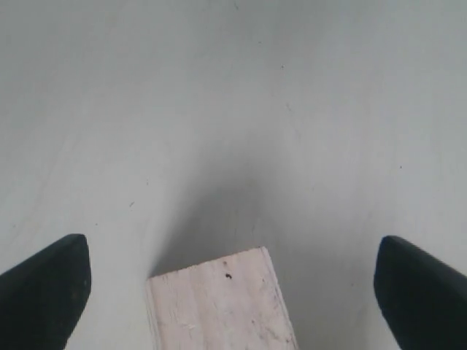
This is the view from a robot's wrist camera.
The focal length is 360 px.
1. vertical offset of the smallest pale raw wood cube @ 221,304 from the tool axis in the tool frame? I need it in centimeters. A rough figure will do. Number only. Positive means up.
-5
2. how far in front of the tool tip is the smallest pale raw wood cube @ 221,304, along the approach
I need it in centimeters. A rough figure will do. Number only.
3
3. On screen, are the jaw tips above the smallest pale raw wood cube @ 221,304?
yes
